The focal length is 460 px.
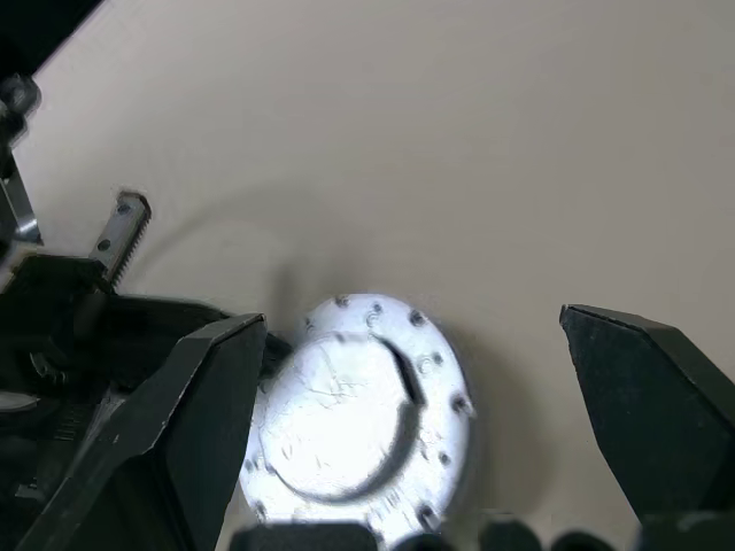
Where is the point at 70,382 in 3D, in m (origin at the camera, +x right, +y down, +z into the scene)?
(-0.106, 0.039, 0.163)

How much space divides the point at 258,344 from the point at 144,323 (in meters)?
0.096

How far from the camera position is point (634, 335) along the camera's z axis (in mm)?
77

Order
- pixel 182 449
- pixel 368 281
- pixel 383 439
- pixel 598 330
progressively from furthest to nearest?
pixel 368 281, pixel 383 439, pixel 598 330, pixel 182 449

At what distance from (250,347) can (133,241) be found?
138mm

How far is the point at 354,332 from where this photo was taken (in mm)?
174

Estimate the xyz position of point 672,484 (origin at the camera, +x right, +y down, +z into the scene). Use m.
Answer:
(0.047, 0.032, 0.068)

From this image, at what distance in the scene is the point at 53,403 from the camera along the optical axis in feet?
0.531

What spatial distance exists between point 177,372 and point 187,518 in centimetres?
2.0

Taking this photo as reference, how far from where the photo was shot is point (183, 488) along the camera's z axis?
0.061m

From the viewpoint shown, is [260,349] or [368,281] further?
[368,281]

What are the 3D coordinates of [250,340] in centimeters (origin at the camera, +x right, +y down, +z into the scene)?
(-2.2, 1.3, 9.2)

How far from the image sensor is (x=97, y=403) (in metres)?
0.163

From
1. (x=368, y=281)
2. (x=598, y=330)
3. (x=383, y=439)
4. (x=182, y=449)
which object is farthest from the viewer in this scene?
(x=368, y=281)

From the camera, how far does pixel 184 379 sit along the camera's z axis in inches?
2.67

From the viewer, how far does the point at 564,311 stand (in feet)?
0.341

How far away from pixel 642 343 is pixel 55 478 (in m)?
0.180

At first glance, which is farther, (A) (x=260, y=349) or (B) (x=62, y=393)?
(B) (x=62, y=393)

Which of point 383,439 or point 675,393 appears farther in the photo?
point 383,439

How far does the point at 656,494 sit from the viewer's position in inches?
2.81

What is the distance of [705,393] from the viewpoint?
0.207ft
